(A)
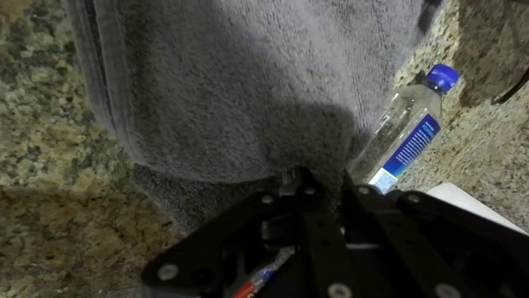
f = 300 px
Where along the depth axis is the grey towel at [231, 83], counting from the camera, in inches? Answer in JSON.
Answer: {"value_in": 5.7}
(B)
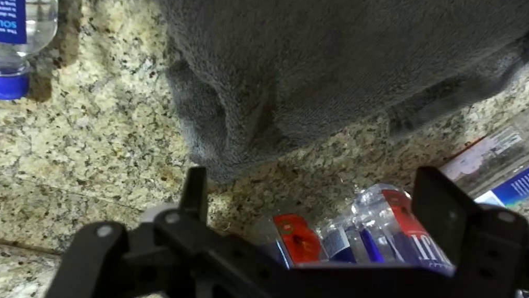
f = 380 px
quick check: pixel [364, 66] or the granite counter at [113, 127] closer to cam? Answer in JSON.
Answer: {"value": "pixel [364, 66]"}
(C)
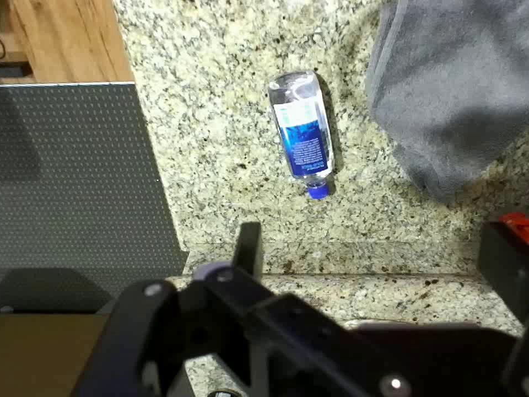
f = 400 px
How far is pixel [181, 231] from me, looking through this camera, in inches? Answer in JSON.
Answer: {"value_in": 27.8}
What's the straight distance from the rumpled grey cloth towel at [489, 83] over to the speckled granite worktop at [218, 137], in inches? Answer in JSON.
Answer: {"value_in": 14.2}
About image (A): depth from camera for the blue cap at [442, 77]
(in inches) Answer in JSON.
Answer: {"value_in": 13.0}
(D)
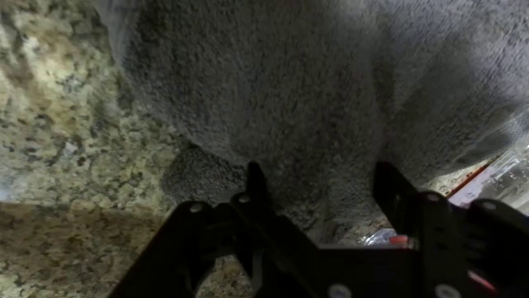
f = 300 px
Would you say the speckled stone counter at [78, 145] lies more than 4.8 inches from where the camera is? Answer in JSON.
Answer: {"value": true}
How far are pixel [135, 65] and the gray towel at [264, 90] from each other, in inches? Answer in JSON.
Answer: {"value_in": 2.4}
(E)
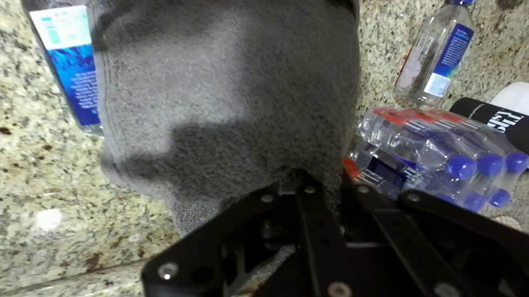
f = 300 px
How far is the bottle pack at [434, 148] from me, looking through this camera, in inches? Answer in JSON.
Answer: {"value_in": 16.2}
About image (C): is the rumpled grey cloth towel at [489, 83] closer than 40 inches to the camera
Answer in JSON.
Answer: {"value": true}
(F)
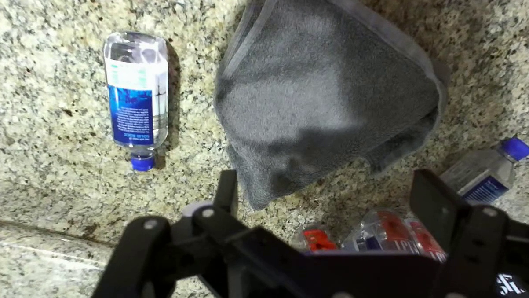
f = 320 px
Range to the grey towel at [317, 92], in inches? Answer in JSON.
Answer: {"value_in": 16.2}
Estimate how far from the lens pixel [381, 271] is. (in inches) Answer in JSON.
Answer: {"value_in": 3.5}
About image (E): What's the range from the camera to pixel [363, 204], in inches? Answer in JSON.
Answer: {"value_in": 4.6}
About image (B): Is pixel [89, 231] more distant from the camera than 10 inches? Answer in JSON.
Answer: {"value": false}
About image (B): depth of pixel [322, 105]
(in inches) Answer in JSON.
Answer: {"value_in": 10.7}
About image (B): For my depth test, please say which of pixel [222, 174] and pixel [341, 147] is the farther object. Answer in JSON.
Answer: {"value": "pixel [341, 147]"}
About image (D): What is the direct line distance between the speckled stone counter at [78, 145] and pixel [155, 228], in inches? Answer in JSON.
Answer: {"value_in": 3.5}
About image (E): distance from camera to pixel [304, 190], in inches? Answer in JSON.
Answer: {"value_in": 5.1}
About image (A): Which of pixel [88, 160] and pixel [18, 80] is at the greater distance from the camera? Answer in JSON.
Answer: {"value": "pixel [88, 160]"}
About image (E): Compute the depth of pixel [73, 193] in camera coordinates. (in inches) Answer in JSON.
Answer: {"value_in": 14.9}
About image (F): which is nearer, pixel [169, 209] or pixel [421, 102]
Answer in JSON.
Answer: {"value": "pixel [421, 102]"}
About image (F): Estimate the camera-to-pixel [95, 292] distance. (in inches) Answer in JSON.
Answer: {"value_in": 3.1}
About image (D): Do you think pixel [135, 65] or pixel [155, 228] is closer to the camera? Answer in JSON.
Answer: {"value": "pixel [135, 65]"}
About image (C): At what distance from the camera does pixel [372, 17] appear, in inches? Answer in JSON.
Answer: {"value_in": 18.6}
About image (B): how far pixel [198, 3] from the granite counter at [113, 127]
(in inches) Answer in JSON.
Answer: {"value_in": 6.4}
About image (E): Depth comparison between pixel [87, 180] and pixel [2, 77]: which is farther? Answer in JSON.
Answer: {"value": "pixel [87, 180]"}
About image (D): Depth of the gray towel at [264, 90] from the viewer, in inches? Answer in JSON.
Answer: {"value_in": 5.8}
